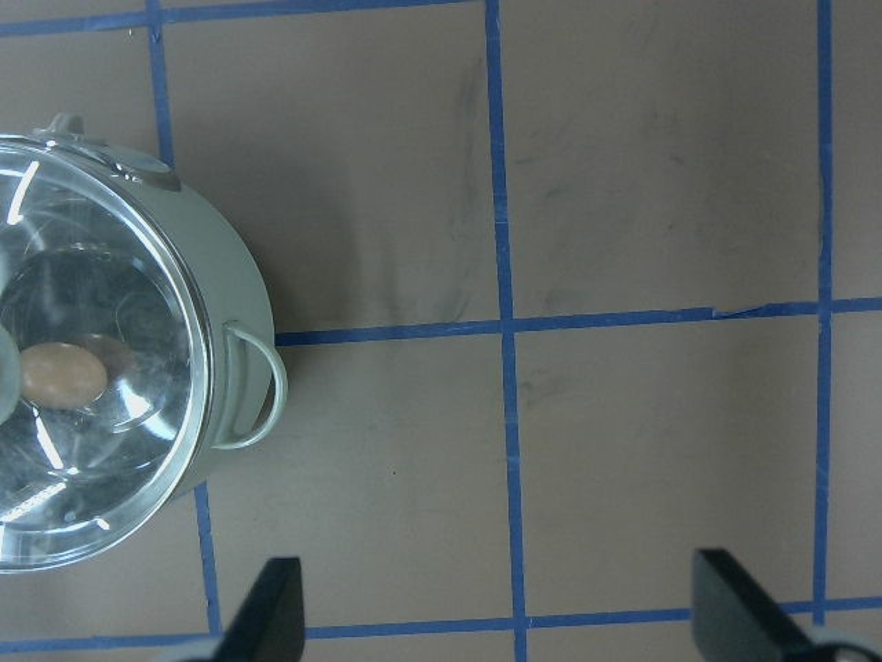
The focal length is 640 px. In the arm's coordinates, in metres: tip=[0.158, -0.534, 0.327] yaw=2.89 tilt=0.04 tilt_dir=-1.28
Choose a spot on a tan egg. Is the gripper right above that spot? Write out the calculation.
Tan egg: pixel (62, 375)
Going straight down, the gripper lands at: (470, 381)
Error right in the image ≈ -0.266 m
Error up in the image ≈ 0.019 m
Image right, in the arm's axes = (cos(yaw), sin(yaw)) = (cos(2.89), sin(2.89)) = (-0.969, 0.249)
Image up, in the arm's axes = (-sin(yaw), cos(yaw)) = (-0.249, -0.969)
Move = error right × image right + error up × image up = -0.266 × (-0.969, 0.249) + 0.019 × (-0.249, -0.969) = (0.253, -0.085) m
Target = tip + move = (0.158, -0.534) + (0.253, -0.085) = (0.411, -0.619) m
Distance to move = √(0.253² + (-0.085)²) = 0.267 m
Lined up (within 0.02 m)? 0.267 ≥ 0.02, so no
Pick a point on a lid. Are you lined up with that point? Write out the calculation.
Lid: pixel (102, 334)
Going straight down, the gripper lands at: (470, 381)
Error right in the image ≈ -0.254 m
Error up in the image ≈ 0.044 m
Image right, in the arm's axes = (cos(yaw), sin(yaw)) = (cos(2.89), sin(2.89)) = (-0.969, 0.249)
Image up, in the arm's axes = (-sin(yaw), cos(yaw)) = (-0.249, -0.969)
Move = error right × image right + error up × image up = -0.254 × (-0.969, 0.249) + 0.044 × (-0.249, -0.969) = (0.235, -0.106) m
Target = tip + move = (0.158, -0.534) + (0.235, -0.106) = (0.393, -0.640) m
Distance to move = √(0.235² + (-0.106)²) = 0.258 m
Lined up (within 0.02 m)? 0.258 ≥ 0.02, so no
